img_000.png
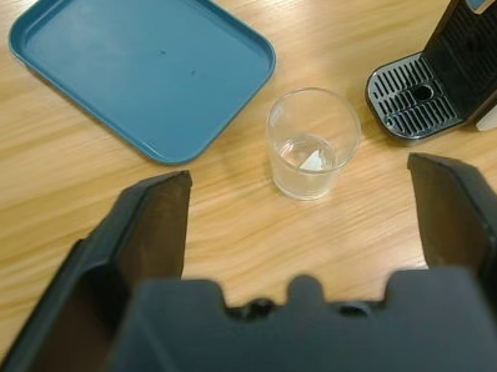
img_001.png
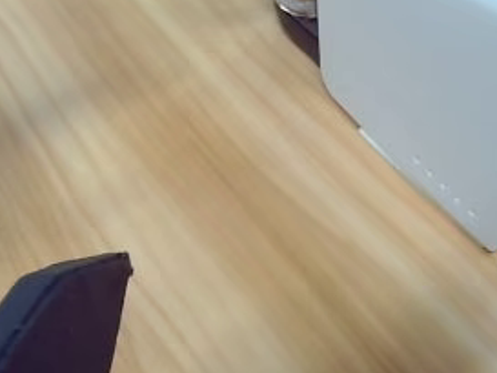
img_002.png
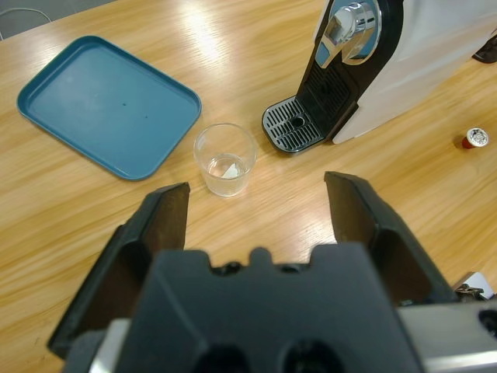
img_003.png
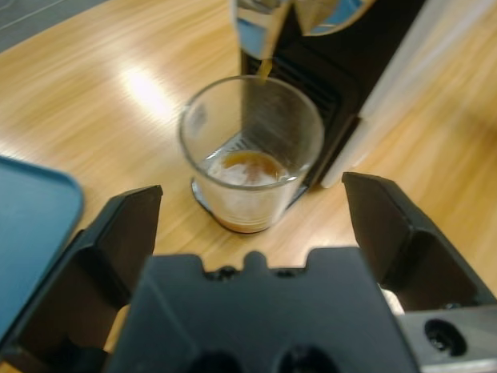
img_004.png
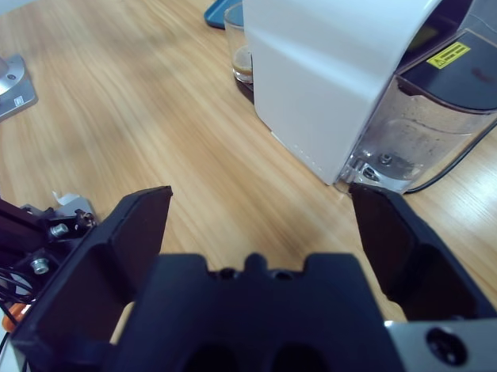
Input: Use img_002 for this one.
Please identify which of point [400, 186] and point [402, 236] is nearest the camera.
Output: point [402, 236]
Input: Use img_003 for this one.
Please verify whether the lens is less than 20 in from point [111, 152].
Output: yes
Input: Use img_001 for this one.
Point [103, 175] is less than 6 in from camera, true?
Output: no
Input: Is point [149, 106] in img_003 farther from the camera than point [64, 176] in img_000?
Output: no
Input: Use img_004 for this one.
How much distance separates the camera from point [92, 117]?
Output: 15.8 in
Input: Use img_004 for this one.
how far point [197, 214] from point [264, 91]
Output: 7.4 in
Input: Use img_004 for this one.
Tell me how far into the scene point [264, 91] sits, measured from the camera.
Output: 12.7 in
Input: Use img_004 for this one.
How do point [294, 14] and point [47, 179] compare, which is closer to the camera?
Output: point [294, 14]
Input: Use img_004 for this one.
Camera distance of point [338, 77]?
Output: 8.2 in
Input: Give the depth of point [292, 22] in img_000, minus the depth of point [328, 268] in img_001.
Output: 3.8 in
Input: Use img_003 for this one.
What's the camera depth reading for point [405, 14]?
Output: 3.3 in
